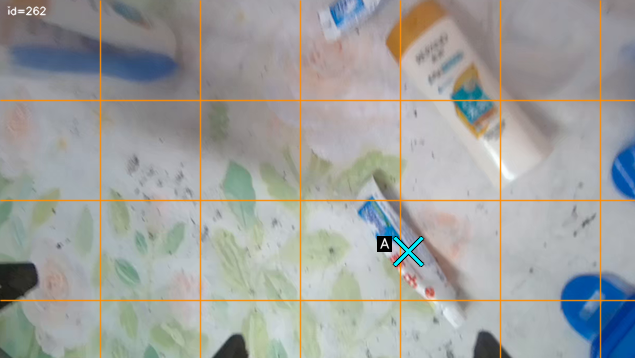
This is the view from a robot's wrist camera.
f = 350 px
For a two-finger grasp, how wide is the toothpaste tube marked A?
Approximately 1.0 inches
